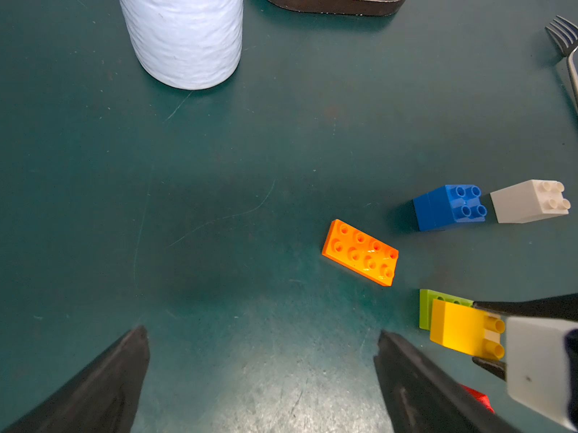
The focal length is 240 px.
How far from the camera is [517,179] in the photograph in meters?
0.300

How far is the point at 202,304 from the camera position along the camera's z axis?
180 millimetres

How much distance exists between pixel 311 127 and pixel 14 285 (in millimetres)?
266

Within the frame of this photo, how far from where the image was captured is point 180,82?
8.07 inches

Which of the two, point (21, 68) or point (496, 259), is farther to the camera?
point (496, 259)

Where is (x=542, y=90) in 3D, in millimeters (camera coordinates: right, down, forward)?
(333, -157, 355)

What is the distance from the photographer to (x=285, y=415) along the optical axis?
0.179 m

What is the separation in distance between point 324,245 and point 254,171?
0.287 feet

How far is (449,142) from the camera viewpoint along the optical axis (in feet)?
0.948

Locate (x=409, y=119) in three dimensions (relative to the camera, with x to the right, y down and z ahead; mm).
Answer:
(132, -101, 282)

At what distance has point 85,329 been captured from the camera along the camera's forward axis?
155mm

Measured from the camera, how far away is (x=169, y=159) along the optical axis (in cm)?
19.9

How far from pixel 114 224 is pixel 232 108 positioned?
141mm

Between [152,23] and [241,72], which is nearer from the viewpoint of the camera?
[152,23]

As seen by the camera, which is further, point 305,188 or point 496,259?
point 496,259

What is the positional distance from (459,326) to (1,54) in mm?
427

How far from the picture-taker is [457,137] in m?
0.294
